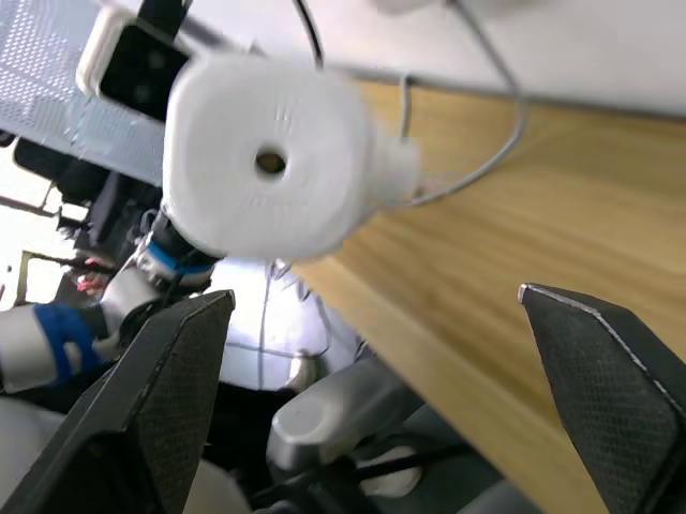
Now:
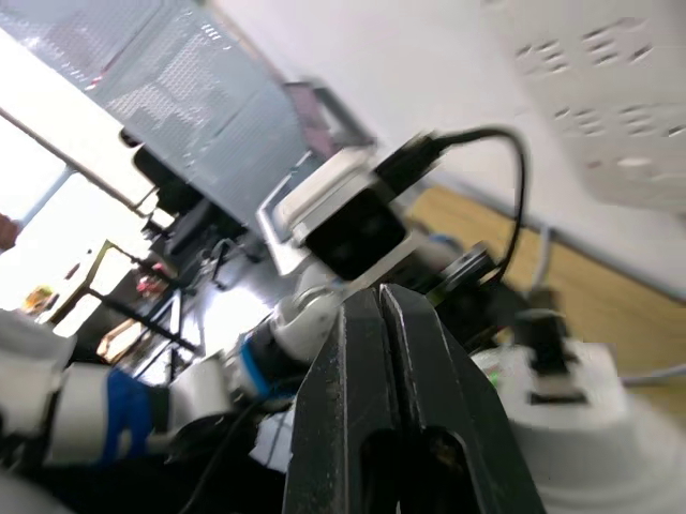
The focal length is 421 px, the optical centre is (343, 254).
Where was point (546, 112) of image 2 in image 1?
out of view
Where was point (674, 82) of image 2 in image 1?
out of view
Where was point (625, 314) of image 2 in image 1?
[469, 123]
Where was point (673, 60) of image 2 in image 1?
out of view
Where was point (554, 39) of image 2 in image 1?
out of view
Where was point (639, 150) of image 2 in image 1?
out of view
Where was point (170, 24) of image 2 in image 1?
out of view
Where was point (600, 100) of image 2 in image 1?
out of view
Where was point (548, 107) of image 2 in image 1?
out of view
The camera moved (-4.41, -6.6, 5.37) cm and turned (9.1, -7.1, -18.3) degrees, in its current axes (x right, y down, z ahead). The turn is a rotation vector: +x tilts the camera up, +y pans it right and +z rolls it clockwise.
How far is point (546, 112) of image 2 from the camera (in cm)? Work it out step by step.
In image 1: out of view, so can't triangulate
Depth ≈ 22.7 cm
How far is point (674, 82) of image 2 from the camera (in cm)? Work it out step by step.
In image 1: out of view, so can't triangulate
Depth ≈ 16.3 cm
